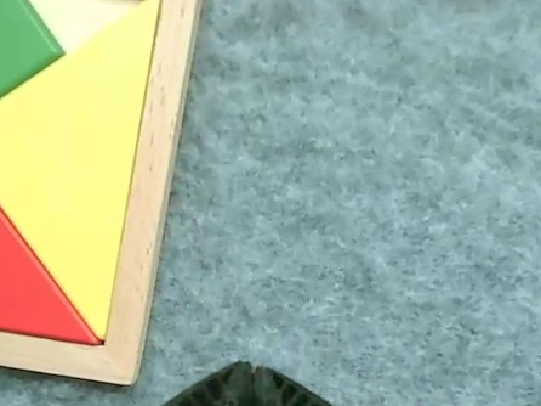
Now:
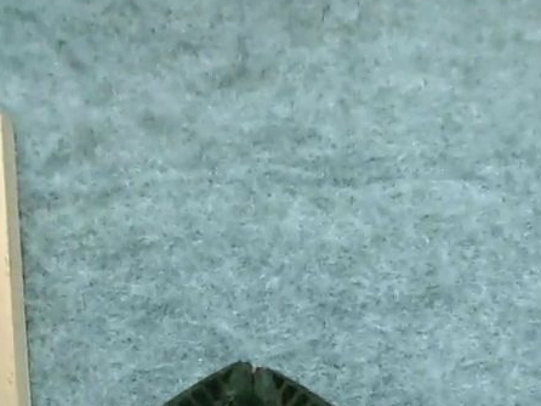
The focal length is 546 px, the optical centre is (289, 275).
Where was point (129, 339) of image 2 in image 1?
[271, 243]
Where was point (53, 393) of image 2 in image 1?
[180, 274]
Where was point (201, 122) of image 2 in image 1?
[409, 31]
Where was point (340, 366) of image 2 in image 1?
[474, 333]
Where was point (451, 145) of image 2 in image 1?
out of view
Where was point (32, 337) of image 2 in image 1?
[172, 211]
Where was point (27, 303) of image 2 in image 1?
[176, 173]
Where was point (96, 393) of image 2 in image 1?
[225, 287]
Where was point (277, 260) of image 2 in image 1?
[444, 206]
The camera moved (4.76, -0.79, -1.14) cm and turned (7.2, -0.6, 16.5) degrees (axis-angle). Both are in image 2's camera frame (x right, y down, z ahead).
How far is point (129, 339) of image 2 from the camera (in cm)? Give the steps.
Match in image 1: (271, 243)
Lens distortion: small
With the camera's turn undone = (271, 243) rotated by (-7.2, 0.6, -16.5) degrees = (278, 316)
Parallax in x = 278 − 129 = 149 px
Pixels from centre = 278 − 289 = -11 px
Depth = (focal length × move right − pixels from centre × move ahead) / parallax = (546 × 4.76 − (-11) × (-1.14)) / 149 = (2598.96 − 12.54) / 149 = 2586.42 / 149 = 17.4 cm
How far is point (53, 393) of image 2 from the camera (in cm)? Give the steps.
Match in image 1: (180, 274)
Lens distortion: small
With the camera's turn undone = (180, 274) rotated by (-7.2, 0.6, -16.5) degrees = (199, 373)
Parallax in x = 199 − 53 = 146 px
Pixels from centre = 199 − 289 = -90 px
Depth = (focal length × move right − pixels from centre × move ahead) / parallax = (546 × 4.76 − (-90) × (-1.14)) / 146 = (2598.96 − 102.6) / 146 = 2496.36 / 146 = 17.1 cm
